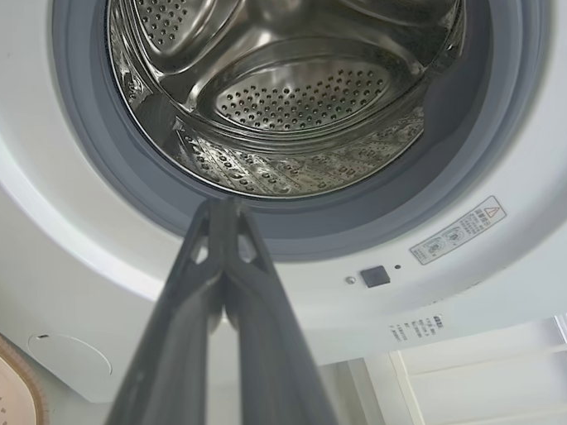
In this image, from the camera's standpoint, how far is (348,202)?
1.321 feet

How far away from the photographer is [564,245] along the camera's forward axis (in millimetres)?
355

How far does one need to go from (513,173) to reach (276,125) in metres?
0.467

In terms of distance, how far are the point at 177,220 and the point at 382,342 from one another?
24.4 cm

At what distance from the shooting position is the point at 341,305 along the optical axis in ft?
1.420

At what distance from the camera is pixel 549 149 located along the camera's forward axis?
32.2cm

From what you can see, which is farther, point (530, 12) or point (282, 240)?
point (282, 240)

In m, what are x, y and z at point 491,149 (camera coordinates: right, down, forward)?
(0.154, -0.048, 0.323)

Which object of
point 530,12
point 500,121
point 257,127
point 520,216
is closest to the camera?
point 530,12

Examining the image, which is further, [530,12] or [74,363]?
[74,363]

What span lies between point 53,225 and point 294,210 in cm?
23.8

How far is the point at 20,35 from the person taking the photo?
274 millimetres

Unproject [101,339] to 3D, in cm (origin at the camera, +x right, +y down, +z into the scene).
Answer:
(-21.6, 15.2, 47.2)

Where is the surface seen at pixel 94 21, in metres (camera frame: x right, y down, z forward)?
(-0.138, -0.141, 0.277)

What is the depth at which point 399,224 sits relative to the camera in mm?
371

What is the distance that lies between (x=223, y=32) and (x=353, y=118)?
271mm

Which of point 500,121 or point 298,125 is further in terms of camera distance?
point 298,125

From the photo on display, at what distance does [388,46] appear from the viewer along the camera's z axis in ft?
2.142

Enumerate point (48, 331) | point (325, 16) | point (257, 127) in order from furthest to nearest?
point (257, 127) > point (325, 16) > point (48, 331)

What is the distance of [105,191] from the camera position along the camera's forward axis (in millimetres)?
363

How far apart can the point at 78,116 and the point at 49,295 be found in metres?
0.224

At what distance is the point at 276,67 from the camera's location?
674 mm

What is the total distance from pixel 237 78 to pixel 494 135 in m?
0.470
